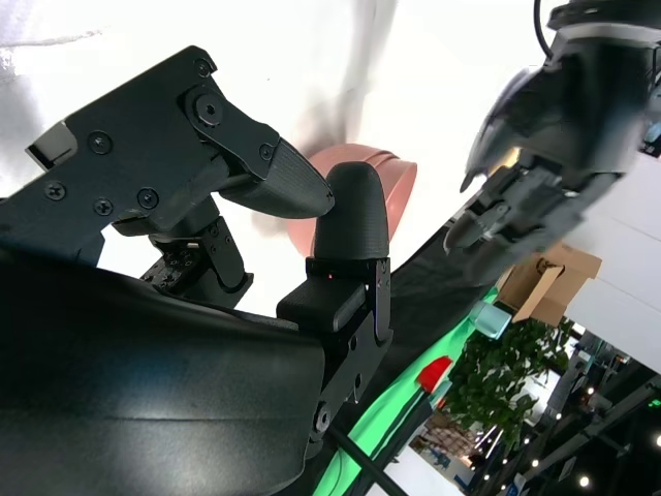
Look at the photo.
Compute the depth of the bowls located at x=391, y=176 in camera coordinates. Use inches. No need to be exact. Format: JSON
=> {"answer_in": 12}
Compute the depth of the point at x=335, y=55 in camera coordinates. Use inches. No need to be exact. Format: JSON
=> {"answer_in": 12}
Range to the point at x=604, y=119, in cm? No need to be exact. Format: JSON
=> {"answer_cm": 24}
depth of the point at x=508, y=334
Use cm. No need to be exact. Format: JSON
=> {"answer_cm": 372}
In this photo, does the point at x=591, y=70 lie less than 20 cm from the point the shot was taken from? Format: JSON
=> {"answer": false}
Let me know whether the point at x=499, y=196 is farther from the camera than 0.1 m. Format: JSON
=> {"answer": true}
